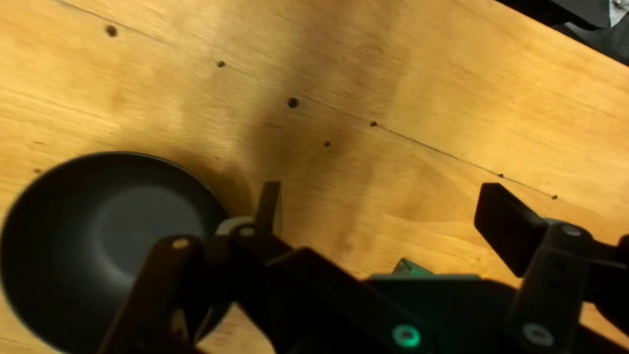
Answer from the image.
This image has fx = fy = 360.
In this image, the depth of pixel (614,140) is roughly 42.0 centimetres.
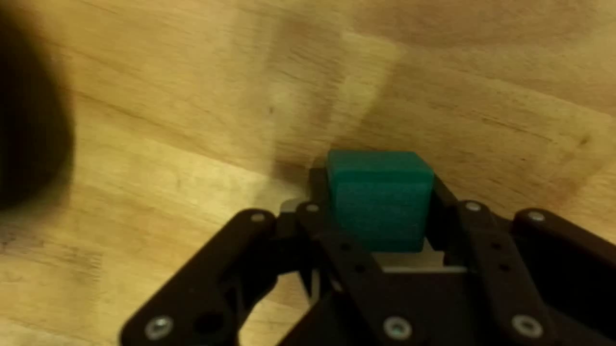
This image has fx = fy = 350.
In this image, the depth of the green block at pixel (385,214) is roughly 14.2 centimetres.
